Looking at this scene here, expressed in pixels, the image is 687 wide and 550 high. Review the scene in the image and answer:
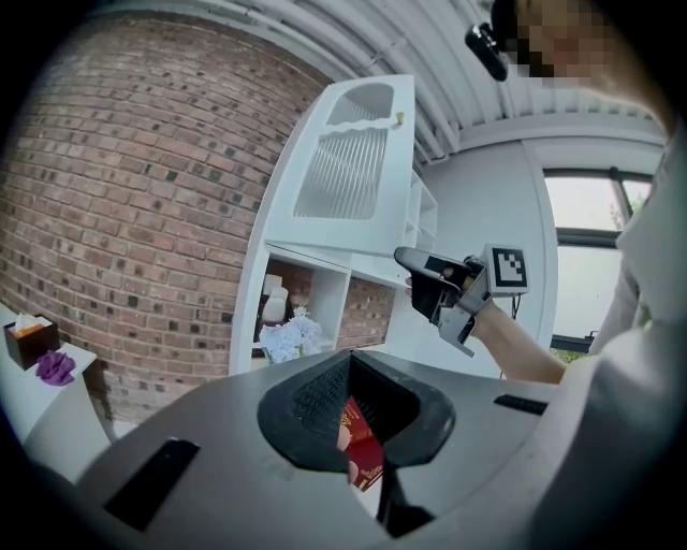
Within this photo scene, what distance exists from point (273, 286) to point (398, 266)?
0.632 metres

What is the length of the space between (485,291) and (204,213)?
793 mm

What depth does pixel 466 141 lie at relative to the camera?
108.1cm

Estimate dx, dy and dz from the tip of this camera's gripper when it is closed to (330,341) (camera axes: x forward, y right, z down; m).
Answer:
(0.399, -0.060, 0.172)

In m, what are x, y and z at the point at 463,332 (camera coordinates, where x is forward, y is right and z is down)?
(0.187, 0.161, 0.082)

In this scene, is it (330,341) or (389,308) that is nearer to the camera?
(330,341)

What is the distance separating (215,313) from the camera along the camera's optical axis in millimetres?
514

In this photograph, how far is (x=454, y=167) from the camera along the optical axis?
1.253 meters

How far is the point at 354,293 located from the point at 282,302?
0.617 m

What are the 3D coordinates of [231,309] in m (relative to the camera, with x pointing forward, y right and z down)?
(0.551, -0.449, 0.147)

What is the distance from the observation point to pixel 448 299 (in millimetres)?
239

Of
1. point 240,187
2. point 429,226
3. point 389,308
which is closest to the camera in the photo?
point 240,187

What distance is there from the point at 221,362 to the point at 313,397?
2.424 feet

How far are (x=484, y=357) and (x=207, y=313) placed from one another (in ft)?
4.867

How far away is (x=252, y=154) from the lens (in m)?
0.544

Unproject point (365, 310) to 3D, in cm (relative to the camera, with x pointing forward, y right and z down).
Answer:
(104.1, 12.7, 25.2)

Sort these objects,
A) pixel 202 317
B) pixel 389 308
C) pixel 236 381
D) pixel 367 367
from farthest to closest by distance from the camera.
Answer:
1. pixel 389 308
2. pixel 202 317
3. pixel 367 367
4. pixel 236 381

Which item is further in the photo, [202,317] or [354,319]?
[354,319]

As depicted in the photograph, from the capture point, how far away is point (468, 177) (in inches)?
44.92

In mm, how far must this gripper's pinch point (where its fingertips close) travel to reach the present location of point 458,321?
166

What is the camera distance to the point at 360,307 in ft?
3.306

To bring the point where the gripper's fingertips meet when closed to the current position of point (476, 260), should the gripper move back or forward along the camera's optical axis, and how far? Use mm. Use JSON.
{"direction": "forward", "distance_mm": 80}

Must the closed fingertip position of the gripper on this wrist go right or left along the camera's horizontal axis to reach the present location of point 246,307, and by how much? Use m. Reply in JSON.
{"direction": "left", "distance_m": 0.239}

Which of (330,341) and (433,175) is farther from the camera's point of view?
(433,175)

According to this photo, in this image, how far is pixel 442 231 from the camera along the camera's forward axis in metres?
1.238

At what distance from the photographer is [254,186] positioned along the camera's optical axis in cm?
57.3

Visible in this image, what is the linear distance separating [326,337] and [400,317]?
74.7cm
